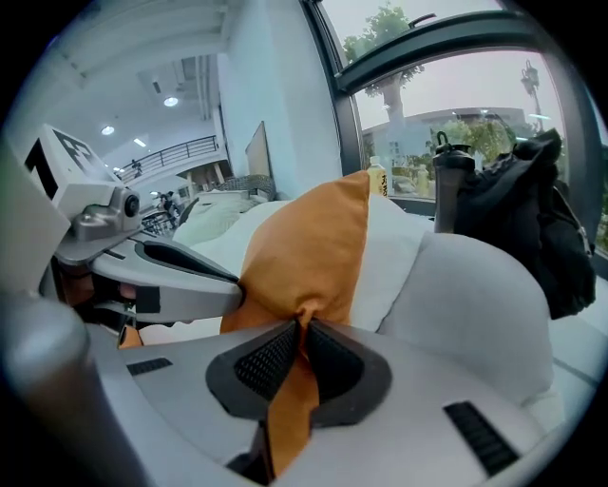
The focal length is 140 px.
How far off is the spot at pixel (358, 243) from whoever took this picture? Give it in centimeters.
11.2
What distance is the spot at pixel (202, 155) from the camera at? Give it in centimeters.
451.1
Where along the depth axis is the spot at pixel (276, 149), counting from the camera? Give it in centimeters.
64.4
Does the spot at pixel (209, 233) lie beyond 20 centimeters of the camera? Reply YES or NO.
YES
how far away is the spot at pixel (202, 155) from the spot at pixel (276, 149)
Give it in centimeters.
648.1
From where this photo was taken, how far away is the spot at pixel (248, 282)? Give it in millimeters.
116
